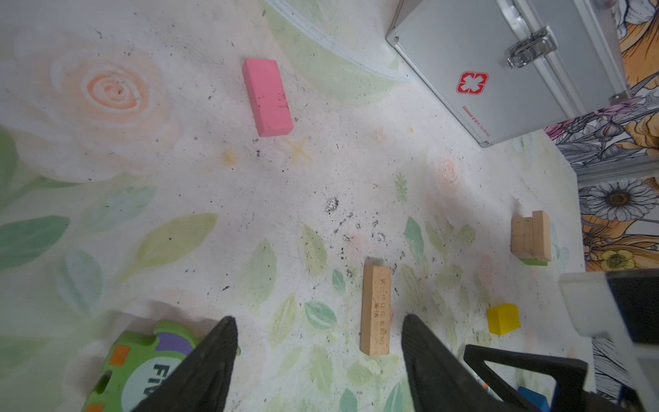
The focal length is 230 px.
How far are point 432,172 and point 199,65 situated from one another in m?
0.297

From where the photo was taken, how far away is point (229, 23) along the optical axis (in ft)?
0.685

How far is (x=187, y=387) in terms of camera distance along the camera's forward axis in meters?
0.062

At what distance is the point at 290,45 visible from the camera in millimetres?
238

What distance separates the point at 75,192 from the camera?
0.460 ft

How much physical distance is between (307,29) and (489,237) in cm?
38.7

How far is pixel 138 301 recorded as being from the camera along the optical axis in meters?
0.147

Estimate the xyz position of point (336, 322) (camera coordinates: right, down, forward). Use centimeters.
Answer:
(1.4, 10.7, 21.4)

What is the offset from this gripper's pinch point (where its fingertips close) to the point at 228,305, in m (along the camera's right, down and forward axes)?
(-0.068, 0.023, 0.077)

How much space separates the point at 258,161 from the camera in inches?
7.91

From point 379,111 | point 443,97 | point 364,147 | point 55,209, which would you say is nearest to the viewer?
point 55,209

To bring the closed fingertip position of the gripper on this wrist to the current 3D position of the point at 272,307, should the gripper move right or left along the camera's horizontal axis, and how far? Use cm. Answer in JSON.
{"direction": "left", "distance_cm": 3.9}

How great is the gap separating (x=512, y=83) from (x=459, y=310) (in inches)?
11.34

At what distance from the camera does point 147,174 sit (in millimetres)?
160

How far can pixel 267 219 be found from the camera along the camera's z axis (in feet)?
0.643

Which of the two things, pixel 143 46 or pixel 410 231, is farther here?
pixel 410 231

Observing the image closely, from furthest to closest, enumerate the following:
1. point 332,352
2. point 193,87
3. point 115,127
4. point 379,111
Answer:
point 379,111
point 332,352
point 193,87
point 115,127

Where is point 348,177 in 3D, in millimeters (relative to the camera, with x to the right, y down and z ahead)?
(29, -21, 247)

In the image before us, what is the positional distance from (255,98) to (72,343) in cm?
18.7

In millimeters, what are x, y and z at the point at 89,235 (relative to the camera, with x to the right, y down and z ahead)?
(-141, 21, 140)

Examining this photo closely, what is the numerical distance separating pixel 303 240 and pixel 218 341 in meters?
0.133

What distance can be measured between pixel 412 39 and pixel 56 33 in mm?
345

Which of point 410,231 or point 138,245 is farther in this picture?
point 410,231

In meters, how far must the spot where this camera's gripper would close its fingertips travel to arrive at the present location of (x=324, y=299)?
0.122

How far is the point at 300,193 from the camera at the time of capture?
216 mm

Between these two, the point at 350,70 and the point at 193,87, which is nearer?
the point at 193,87

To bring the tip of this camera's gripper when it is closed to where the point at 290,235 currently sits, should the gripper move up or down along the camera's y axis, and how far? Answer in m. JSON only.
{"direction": "up", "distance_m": 0.020}
